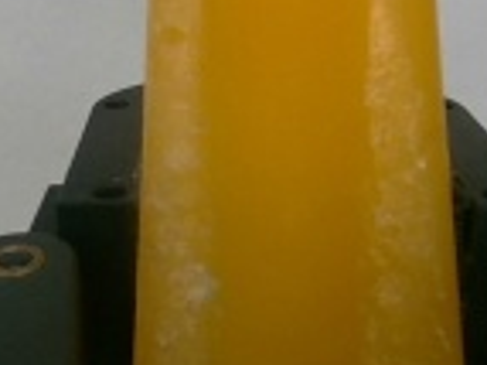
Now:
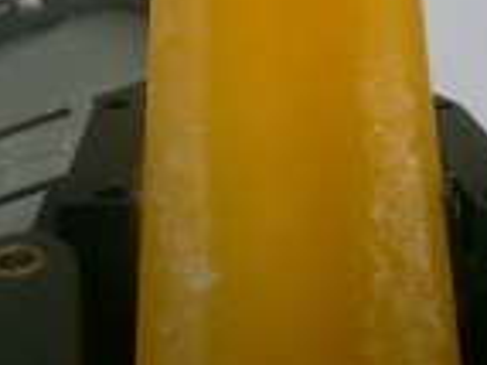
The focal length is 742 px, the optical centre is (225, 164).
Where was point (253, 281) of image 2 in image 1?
moved
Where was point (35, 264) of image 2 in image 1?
on the gripper
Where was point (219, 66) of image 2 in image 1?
moved
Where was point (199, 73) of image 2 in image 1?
moved
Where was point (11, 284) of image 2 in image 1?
on the gripper
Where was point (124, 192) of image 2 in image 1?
on the gripper
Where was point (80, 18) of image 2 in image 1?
out of view
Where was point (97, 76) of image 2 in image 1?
out of view
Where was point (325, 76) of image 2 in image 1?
moved
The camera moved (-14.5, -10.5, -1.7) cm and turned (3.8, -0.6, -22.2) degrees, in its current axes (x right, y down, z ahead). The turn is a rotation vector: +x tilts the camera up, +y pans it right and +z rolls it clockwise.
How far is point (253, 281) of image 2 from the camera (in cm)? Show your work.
Same point in image 1: it moved, so can't triangulate
Depth by eye ≈ 7.5 cm
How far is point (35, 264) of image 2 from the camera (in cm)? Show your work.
Same point in image 1: it moves with the camera, so can't triangulate
Depth by eye ≈ 7.9 cm
